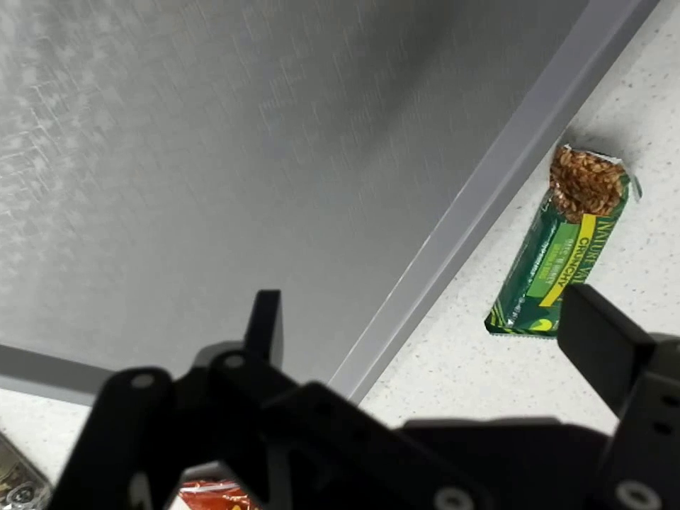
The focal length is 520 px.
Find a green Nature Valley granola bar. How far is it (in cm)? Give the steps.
Location: (585, 199)
Opposite edges: (527, 234), (595, 262)
Apparent size = sqrt((595 - 527)^2 + (262 - 234)^2) = 74 px
Actual size ≈ 4.3 cm
Depth = focal length * actual size / apparent size = 520 * 4.3 / 74 = 30.2 cm
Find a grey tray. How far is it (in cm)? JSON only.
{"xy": [151, 156], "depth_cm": 25.8}
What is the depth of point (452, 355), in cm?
37.0
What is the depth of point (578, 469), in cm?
8.3
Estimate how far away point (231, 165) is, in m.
0.266
